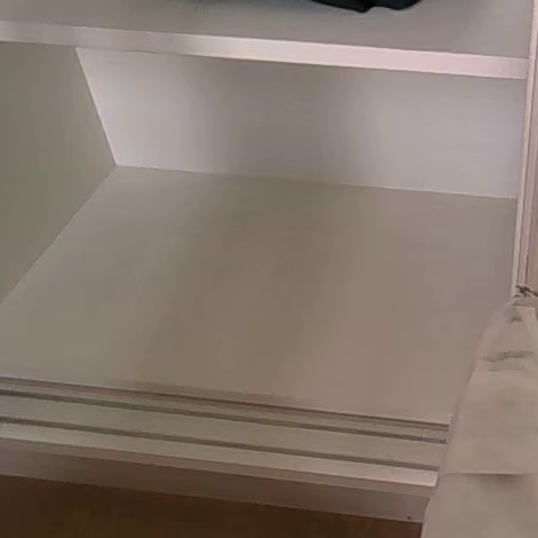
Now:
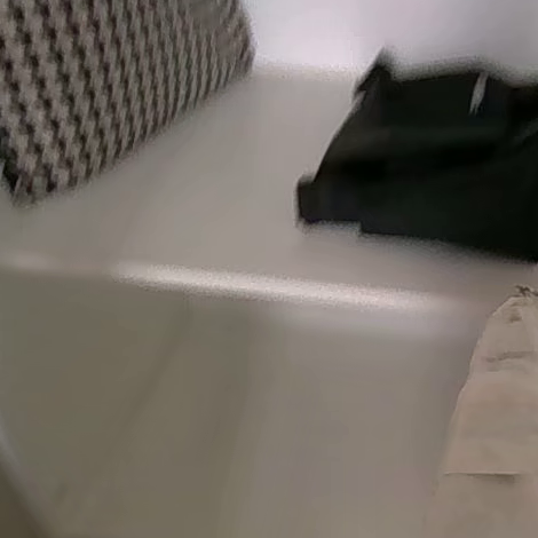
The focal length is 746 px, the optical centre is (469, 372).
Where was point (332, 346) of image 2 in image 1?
[256, 192]
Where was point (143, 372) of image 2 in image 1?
[50, 209]
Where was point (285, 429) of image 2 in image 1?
[197, 268]
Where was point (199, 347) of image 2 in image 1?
[120, 194]
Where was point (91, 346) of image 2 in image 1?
out of view
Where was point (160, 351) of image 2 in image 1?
[72, 191]
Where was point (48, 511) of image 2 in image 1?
out of view
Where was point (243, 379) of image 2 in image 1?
[160, 223]
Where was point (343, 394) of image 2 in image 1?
[261, 235]
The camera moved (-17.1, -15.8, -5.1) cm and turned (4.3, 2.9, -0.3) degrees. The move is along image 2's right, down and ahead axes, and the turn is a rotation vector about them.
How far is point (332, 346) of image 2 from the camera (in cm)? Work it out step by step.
Same point in image 1: (256, 192)
Lens distortion: small
Without the rotation = (256, 192) rotated by (-4.3, -2.9, 0.3) degrees = (219, 247)
Disparity in x = 219 − 332 = -113 px
Pixels from centre = 219 − 469 = -250 px
Depth = (focal length × move right − pixels from centre × move ahead) / disparity = (746 × (-17.1) − (-250) × (-5.1)) / (-113) = (-12756.6 − 1275) / (-113) = -14031.6 / (-113) = 124.2 cm
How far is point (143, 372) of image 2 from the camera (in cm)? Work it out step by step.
Same point in image 1: (50, 209)
Lens distortion: small
Without the rotation = (50, 209) rotated by (-4.3, -2.9, 0.3) degrees = (6, 261)
Disparity in x = 6 − 143 = -137 px
Pixels from centre = 6 − 469 = -463 px
Depth = (focal length × move right − pixels from centre × move ahead) / disparity = (746 × (-17.1) − (-463) × (-5.1)) / (-137) = (-12756.6 − 2361.3) / (-137) = -15117.9 / (-137) = 110.3 cm
